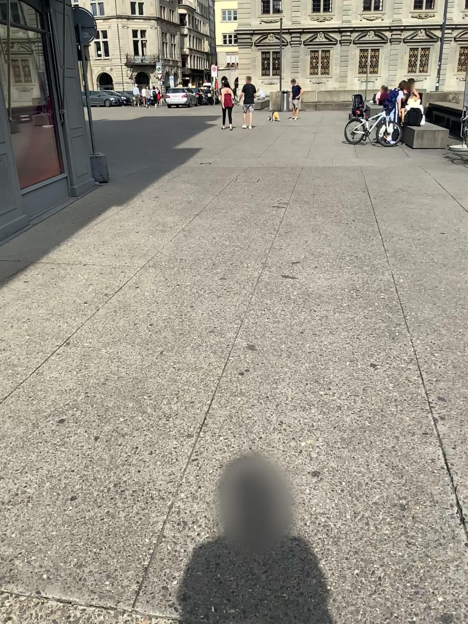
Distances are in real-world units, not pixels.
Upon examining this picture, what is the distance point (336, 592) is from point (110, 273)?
11.8ft

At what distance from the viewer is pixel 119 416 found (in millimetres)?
2689

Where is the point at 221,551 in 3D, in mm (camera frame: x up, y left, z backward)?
(-891, 41, -1884)

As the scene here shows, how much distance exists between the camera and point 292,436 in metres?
2.52

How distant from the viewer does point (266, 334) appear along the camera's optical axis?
356cm

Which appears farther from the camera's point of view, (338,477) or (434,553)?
(338,477)

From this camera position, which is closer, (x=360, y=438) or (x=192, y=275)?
(x=360, y=438)

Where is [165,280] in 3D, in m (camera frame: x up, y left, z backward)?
(0.22, 0.59, -4.57)

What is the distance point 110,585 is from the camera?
1.78m

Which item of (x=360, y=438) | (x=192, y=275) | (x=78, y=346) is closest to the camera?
(x=360, y=438)

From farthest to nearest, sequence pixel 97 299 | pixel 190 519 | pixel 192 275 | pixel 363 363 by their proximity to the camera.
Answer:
pixel 192 275
pixel 97 299
pixel 363 363
pixel 190 519

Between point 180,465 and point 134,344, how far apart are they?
4.28 ft

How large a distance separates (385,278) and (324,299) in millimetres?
799

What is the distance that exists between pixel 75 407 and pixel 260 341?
127 cm

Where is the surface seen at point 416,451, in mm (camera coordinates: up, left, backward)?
(-666, -840, -2375)

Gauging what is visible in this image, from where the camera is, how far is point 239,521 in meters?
2.02

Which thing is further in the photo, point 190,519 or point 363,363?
point 363,363

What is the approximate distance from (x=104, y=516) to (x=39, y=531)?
0.25m

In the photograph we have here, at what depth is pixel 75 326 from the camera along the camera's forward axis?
3768 mm

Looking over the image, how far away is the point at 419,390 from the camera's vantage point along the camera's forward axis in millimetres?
2848

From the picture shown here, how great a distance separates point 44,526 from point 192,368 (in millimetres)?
1325

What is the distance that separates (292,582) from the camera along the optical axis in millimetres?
1769

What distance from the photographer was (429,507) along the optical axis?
2.07m
